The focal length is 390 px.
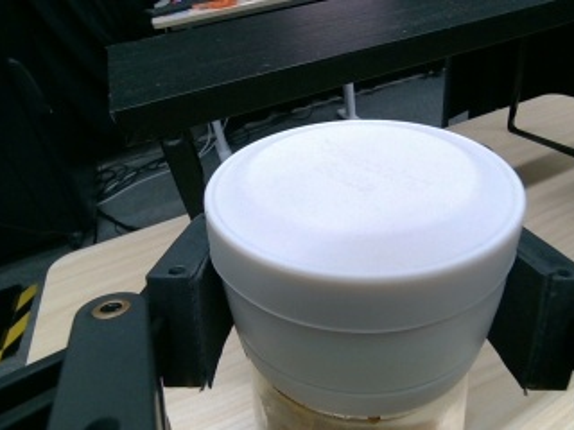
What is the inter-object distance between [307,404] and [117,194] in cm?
197.9

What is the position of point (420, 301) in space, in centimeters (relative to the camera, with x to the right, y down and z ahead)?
(2.1, 1.4, 5.9)

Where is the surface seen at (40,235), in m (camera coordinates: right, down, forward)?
(-0.922, 0.078, 1.524)

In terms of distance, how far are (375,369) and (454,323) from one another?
0.016 meters

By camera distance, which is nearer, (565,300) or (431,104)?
(565,300)

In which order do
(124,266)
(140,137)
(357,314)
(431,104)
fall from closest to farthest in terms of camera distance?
(357,314) → (140,137) → (124,266) → (431,104)

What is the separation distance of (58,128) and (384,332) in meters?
1.775

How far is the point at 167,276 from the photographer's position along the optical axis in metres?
0.074

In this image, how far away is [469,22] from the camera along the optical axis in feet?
0.702

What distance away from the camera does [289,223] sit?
6.8cm

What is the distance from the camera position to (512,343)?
7.7cm

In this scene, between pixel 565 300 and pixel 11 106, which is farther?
pixel 11 106

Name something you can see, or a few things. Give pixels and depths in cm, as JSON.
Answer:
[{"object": "white lid", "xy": [365, 269], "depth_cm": 5.8}]

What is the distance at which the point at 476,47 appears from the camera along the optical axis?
0.222m

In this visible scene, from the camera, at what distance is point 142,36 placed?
1.864m

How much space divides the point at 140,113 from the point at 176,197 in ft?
5.431

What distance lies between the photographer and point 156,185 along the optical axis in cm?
190.1

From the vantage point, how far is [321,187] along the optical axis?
0.076 metres
